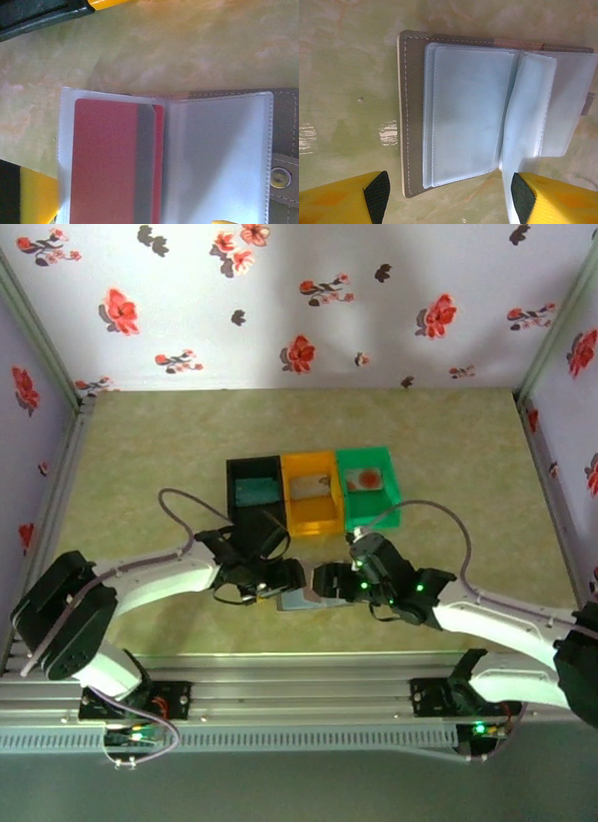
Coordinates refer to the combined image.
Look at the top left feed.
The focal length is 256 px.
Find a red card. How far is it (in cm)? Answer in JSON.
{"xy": [105, 174], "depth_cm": 13.8}
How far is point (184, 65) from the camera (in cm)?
16.4
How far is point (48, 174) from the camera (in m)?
0.225
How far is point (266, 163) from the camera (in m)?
0.125
